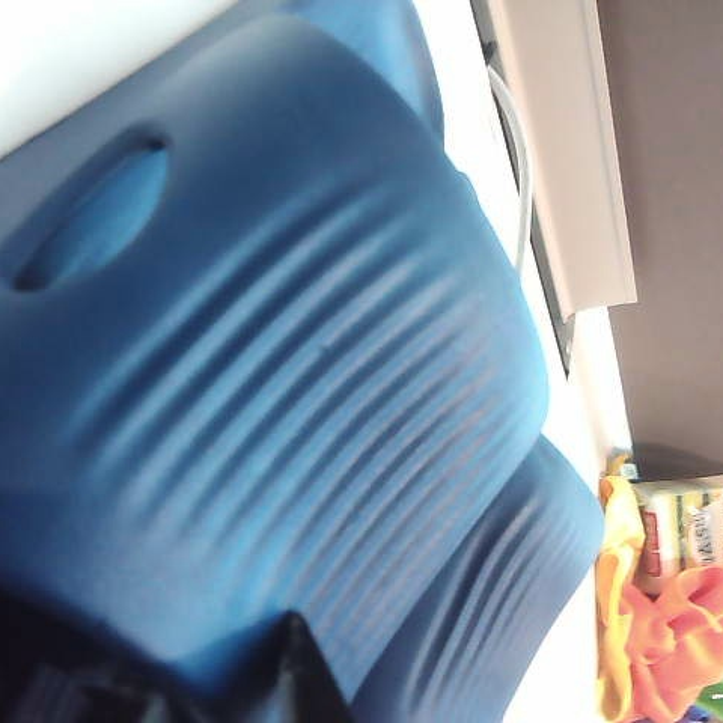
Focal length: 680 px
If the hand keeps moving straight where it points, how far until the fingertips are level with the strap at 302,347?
0.025 m.
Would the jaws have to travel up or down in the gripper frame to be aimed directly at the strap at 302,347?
Up.
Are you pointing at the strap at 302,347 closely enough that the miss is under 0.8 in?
No.
